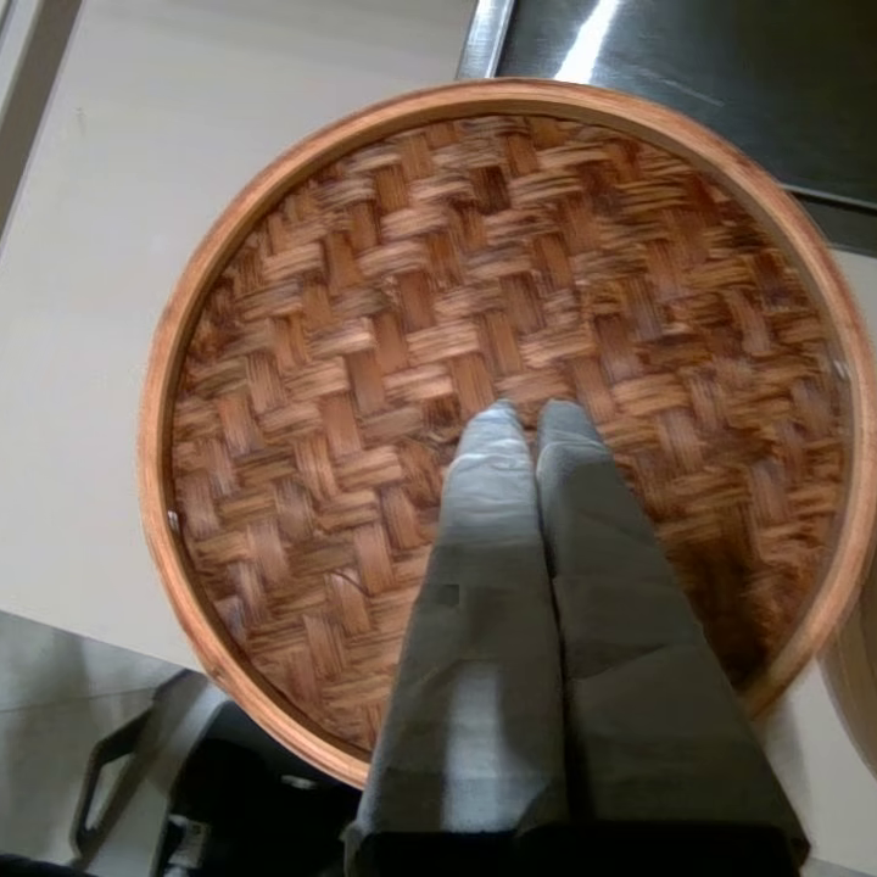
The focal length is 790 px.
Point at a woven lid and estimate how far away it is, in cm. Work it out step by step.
Position in the image: (515, 241)
Opposite edges: (143, 482), (867, 348)
Apparent size = √((867 − 143)² + (482 − 348)²) = 736 px
Actual size ≈ 27.1 cm
Distance from the camera = focal length × actual size / apparent size = 790 × 27.1 / 736 = 29.1 cm
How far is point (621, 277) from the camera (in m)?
0.293
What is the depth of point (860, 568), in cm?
27.4
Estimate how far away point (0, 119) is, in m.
0.407
